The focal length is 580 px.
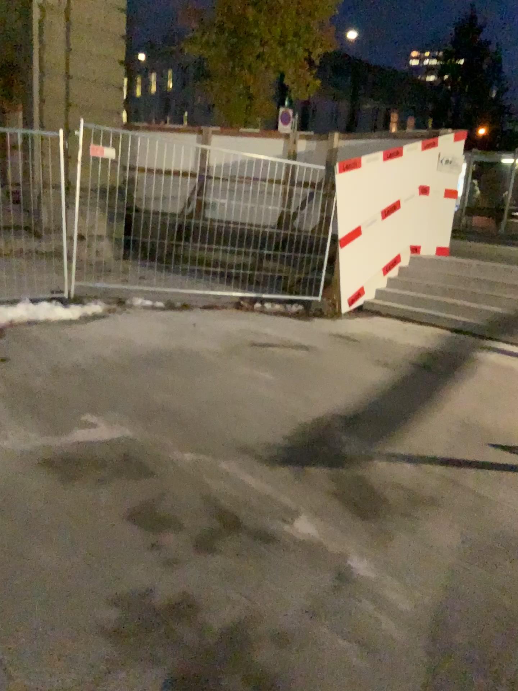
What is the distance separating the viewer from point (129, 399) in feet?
13.3

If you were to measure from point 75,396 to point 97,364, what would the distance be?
594 millimetres

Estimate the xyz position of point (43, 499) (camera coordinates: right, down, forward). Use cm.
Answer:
(-102, 77, 275)

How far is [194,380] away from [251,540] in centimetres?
206

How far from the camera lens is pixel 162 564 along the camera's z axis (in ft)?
7.60

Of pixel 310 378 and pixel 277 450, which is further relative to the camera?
pixel 310 378

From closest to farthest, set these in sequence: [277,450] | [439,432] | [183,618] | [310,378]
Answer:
[183,618] → [277,450] → [439,432] → [310,378]

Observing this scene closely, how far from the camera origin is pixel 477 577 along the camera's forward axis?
2.35 meters

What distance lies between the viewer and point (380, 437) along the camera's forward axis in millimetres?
3689

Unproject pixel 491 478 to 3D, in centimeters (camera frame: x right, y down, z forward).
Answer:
(130, 78, 321)

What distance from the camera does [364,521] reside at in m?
2.71

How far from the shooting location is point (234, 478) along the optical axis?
3.07 meters

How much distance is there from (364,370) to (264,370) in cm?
88

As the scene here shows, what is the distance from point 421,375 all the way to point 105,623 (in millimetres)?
3623

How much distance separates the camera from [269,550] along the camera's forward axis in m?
2.45

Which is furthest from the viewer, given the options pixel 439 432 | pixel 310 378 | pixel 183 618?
pixel 310 378

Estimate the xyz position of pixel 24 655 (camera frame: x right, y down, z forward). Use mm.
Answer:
(-742, 1009, 1834)

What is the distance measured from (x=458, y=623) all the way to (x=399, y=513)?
2.44 ft

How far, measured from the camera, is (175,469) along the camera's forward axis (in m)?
3.12

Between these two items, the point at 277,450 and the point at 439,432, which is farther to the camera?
the point at 439,432

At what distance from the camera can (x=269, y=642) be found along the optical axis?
1937mm

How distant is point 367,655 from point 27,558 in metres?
1.35
